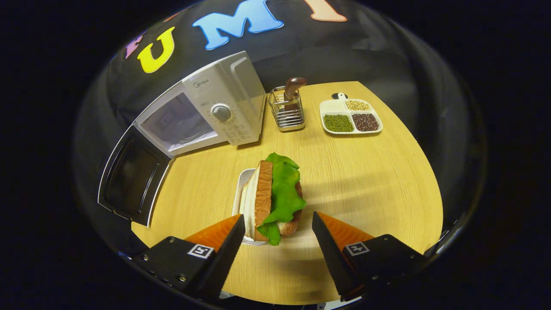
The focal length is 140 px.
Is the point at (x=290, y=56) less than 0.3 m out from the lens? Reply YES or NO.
NO
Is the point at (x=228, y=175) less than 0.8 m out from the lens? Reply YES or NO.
YES
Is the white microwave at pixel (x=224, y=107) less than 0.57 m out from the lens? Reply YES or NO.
YES
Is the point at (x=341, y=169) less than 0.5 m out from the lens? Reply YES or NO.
YES
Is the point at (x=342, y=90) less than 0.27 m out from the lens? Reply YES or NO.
NO
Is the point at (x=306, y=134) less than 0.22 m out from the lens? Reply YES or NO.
NO
